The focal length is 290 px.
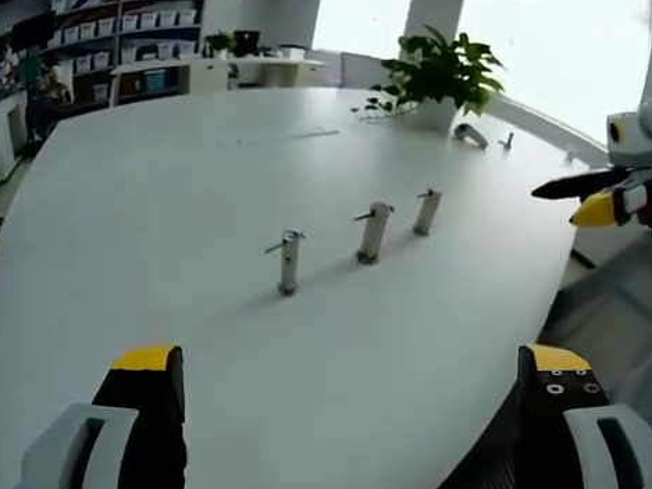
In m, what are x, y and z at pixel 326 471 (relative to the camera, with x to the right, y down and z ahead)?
(-0.003, 0.144, 0.145)

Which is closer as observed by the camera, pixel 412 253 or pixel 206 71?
pixel 412 253

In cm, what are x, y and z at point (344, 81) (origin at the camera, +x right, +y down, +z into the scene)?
(9.8, -98.7, 158.4)

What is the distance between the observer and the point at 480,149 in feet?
2.647

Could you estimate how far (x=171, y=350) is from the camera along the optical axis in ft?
0.315

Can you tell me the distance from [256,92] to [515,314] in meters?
1.068

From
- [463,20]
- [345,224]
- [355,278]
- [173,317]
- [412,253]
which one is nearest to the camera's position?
[173,317]

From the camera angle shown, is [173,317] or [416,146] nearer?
[173,317]

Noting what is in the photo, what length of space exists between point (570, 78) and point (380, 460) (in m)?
2.645

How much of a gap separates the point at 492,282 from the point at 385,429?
0.733 feet

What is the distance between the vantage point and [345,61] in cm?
152.4

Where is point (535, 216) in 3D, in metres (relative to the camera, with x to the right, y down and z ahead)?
(0.416, -0.050, 0.476)

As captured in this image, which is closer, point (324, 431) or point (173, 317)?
point (324, 431)

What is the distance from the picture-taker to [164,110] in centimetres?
69.4

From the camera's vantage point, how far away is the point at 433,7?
207.4 centimetres

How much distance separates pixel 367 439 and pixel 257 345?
10.8 centimetres

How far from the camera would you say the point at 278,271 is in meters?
0.284

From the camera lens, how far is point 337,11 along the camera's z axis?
320.5 cm

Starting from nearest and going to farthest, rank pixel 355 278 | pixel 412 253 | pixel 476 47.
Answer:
1. pixel 355 278
2. pixel 412 253
3. pixel 476 47

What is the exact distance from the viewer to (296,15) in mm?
3834

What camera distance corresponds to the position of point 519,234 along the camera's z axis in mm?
409

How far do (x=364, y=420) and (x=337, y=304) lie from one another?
10.9 cm

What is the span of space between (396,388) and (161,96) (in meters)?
5.108
